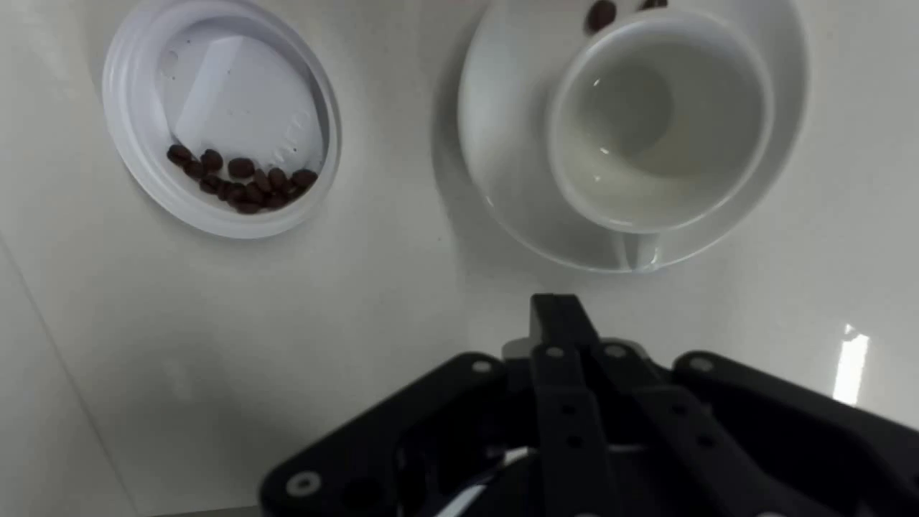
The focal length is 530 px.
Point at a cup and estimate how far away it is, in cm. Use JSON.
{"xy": [660, 129], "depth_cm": 19.2}
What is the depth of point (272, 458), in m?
0.293
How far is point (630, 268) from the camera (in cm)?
21.5
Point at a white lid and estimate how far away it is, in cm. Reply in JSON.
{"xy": [245, 92], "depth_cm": 21.2}
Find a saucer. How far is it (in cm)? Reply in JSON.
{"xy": [503, 121], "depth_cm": 19.1}
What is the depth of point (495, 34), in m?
0.186
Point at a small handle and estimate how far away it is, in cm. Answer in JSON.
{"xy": [640, 251], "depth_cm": 20.6}
